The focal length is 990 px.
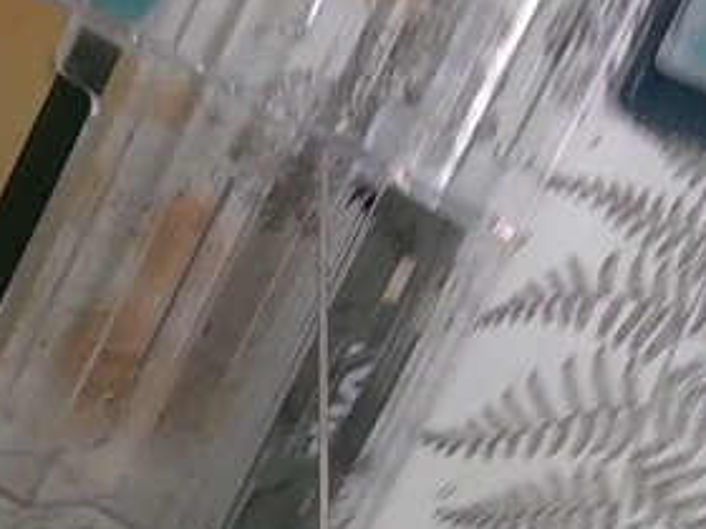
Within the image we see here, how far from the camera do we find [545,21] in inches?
10.10

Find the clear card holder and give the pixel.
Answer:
(346,132)

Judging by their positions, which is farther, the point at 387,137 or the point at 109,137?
the point at 387,137

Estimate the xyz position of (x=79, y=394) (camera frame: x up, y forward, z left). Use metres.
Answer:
(-0.038, 0.285, 0.080)

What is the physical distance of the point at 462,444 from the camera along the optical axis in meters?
0.254

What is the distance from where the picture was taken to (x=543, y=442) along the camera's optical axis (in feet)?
0.817

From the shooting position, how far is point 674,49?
23.9 cm

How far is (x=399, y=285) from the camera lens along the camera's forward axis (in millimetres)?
232

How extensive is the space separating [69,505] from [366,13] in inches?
6.47

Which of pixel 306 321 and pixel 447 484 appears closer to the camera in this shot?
pixel 306 321

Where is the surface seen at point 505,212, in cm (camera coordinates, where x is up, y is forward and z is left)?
(1.3, 25.6, -3.9)

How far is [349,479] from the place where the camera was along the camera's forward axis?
26.1 cm

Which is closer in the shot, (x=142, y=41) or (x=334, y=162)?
(x=142, y=41)

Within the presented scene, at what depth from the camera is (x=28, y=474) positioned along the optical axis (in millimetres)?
287

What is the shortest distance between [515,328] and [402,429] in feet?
0.130

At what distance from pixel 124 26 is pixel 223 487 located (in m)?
0.100

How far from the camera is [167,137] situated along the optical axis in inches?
11.12

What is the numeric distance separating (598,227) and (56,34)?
0.138 meters
